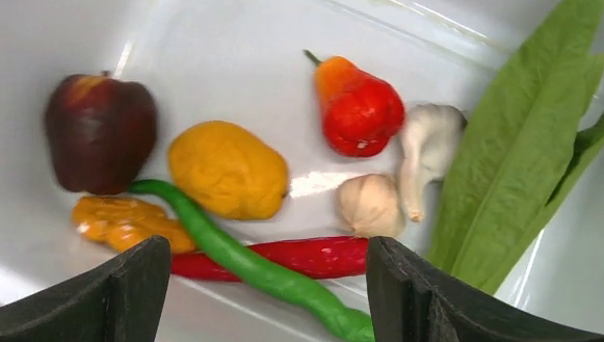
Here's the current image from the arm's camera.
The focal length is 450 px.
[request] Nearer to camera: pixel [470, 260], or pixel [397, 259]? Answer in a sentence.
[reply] The nearer to the camera, of pixel [470, 260] and pixel [397, 259], is pixel [397, 259].
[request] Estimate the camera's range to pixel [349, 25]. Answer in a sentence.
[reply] The distance from the camera to pixel [349, 25] comes out to 358 mm.
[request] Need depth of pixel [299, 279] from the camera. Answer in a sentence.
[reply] The camera is separated from pixel [299, 279] by 302 mm.
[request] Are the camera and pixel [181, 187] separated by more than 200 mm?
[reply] Yes
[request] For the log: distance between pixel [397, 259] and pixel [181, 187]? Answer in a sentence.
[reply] Measured point to point, pixel [397, 259] and pixel [181, 187] are 216 mm apart.
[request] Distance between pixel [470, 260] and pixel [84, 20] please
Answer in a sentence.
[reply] The distance of pixel [470, 260] from pixel [84, 20] is about 303 mm.
